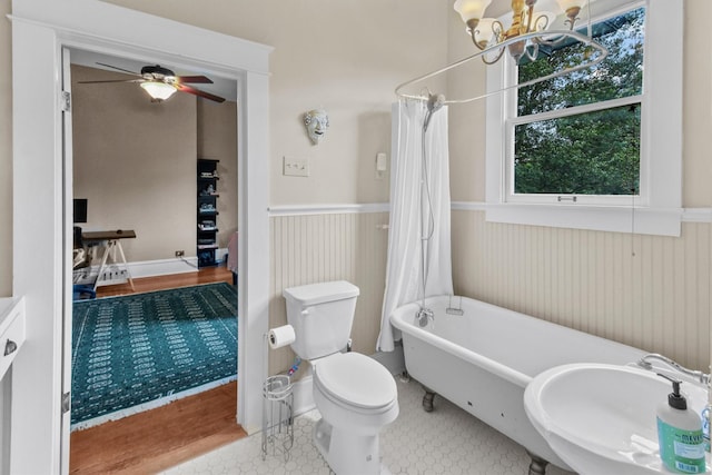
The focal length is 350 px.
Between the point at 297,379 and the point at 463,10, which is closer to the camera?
the point at 463,10

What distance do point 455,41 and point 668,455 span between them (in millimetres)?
2650

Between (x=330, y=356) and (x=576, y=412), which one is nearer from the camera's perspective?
(x=576, y=412)

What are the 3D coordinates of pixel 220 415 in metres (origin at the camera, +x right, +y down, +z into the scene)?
(-0.78, 1.03, 2.04)

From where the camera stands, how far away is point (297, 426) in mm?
2004

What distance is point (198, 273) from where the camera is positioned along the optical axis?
559cm

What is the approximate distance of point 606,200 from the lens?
76.5 inches

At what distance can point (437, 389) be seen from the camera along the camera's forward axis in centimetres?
197

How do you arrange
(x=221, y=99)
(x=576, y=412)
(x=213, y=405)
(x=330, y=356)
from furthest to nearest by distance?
(x=221, y=99) > (x=213, y=405) > (x=330, y=356) > (x=576, y=412)

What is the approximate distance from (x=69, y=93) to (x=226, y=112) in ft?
17.7

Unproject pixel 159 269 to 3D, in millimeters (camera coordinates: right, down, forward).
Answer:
(-3075, 505, 5520)

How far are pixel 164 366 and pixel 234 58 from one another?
211 centimetres

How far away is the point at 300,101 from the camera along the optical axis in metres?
2.01

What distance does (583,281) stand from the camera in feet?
6.55

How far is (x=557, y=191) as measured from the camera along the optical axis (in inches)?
86.3

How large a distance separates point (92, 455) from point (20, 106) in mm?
1594

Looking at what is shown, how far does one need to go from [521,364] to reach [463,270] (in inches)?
30.8

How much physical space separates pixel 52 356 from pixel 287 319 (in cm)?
102

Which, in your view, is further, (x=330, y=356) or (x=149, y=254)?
(x=149, y=254)

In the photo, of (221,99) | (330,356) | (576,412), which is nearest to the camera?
(576,412)

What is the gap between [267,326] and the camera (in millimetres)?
1968

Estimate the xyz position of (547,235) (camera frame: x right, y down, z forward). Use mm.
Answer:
(1170, -14, 2148)

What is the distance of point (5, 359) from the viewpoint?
3.73 ft
